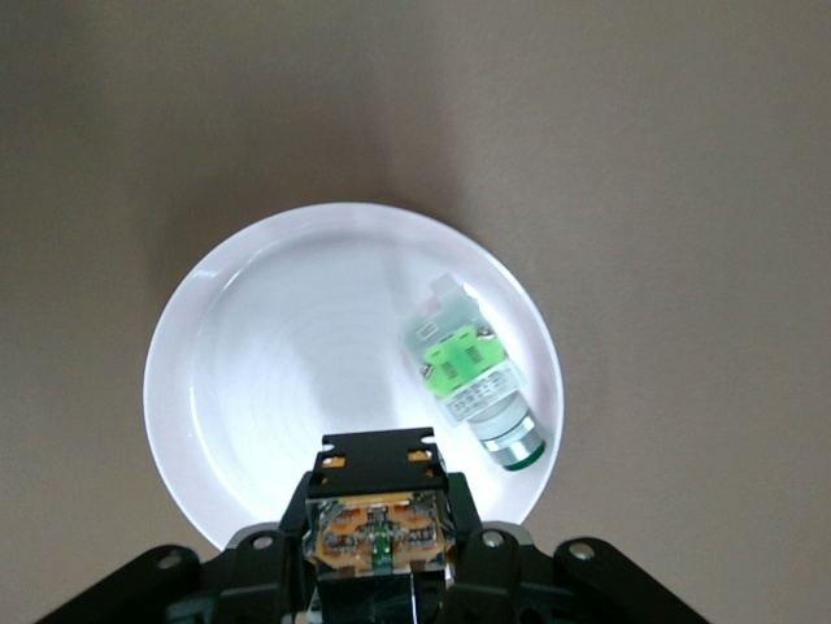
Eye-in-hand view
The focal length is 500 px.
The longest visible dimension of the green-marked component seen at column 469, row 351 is 34 mm.
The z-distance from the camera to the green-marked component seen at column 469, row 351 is 203 mm.
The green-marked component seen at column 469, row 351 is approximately 20 mm in width.
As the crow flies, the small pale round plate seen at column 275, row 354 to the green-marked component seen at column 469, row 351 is 91 mm.
